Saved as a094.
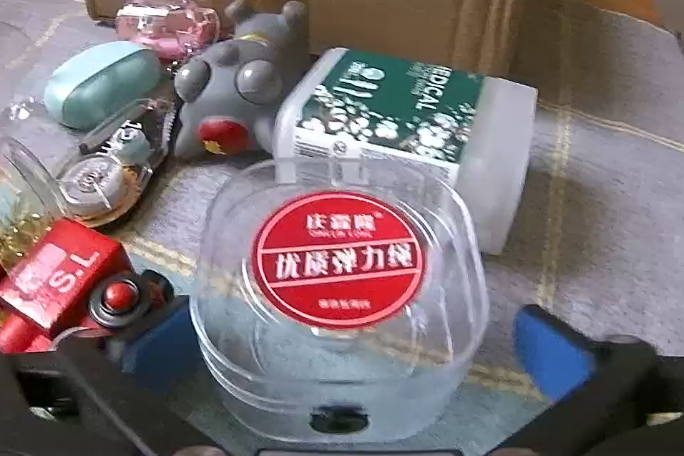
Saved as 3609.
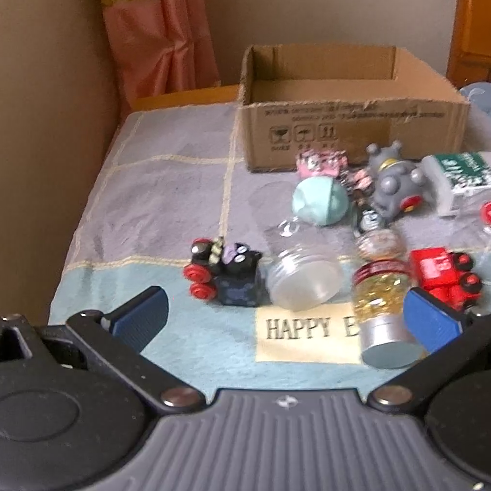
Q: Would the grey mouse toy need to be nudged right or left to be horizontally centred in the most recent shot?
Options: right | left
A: left
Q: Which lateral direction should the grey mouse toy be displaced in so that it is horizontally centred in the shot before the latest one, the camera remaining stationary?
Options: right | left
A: right
